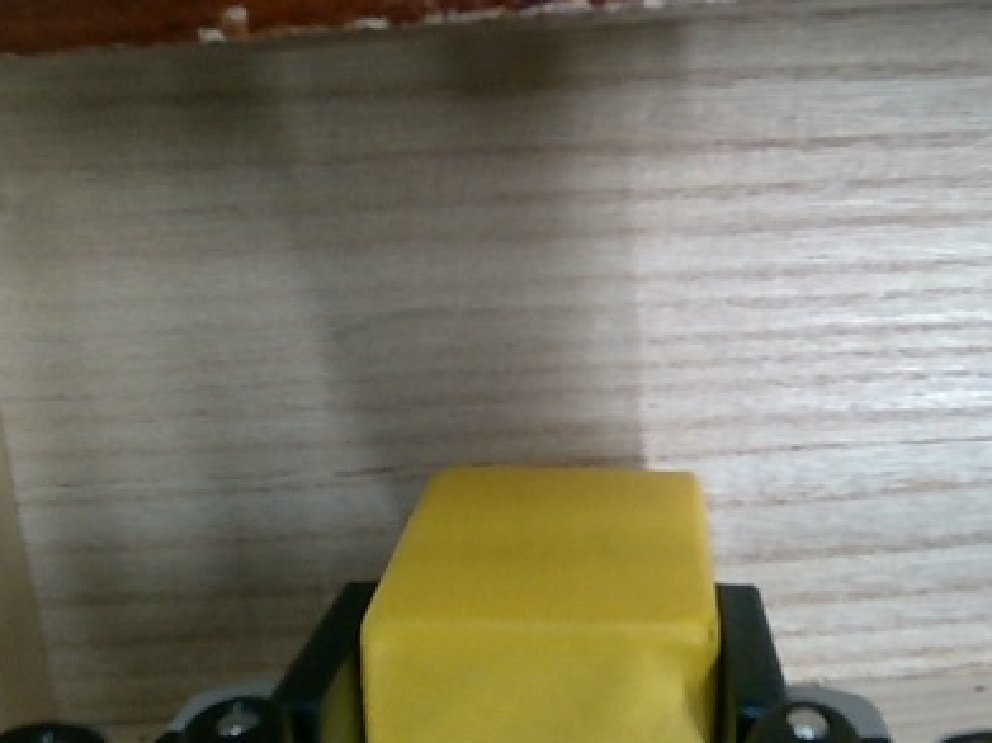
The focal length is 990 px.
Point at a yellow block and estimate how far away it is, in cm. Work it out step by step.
Position in the image: (539, 673)
Opposite edges: (361, 677), (714, 677)
Apparent size = 714 - 361 = 353 px
True size: about 4.8 cm
Distance = focal length * true size / apparent size = 990 * 4.8 / 353 = 13.5 cm
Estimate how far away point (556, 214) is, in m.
0.20
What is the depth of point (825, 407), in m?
0.20
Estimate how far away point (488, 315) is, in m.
0.20
